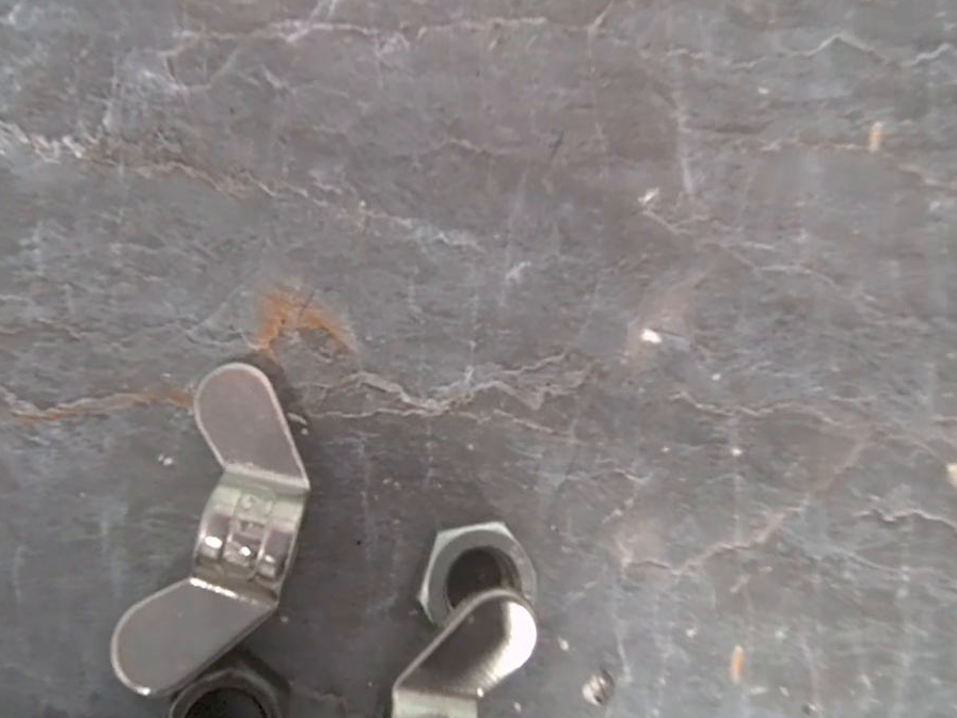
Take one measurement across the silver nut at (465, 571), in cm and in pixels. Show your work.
Actual size ≈ 2.1 cm
Edge pixels: (420, 583), (528, 557)
Apparent size = √((528 - 420)² + (583 - 557)²) = 111 px
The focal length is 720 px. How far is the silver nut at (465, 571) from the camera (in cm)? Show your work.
Distance from the camera = focal length · actual size / apparent size = 720 · 2.1 / 111 = 13.6 cm
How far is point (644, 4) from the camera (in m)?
0.15
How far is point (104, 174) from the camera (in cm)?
13.7
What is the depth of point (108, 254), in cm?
13.6
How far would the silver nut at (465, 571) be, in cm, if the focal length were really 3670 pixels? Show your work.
Distance from the camera = focal length · actual size / apparent size = 3670 · 2.1 / 111 = 69.4 cm
